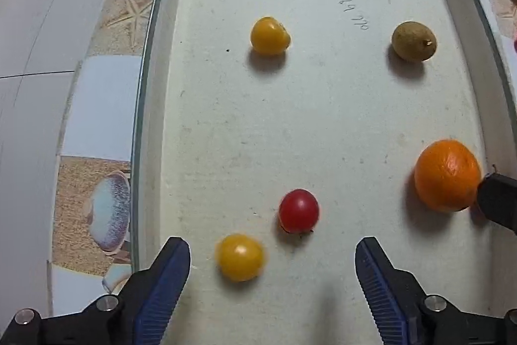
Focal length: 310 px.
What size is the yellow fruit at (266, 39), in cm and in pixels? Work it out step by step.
Real span ≈ 2.1 cm
Opposite edges: (255, 51), (282, 24)
Span in the image = sqrt((282 - 255)^2 + (51 - 24)^2) = 38 px
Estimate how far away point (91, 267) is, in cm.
14.6
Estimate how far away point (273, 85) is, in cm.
17.0
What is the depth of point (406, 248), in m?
0.158
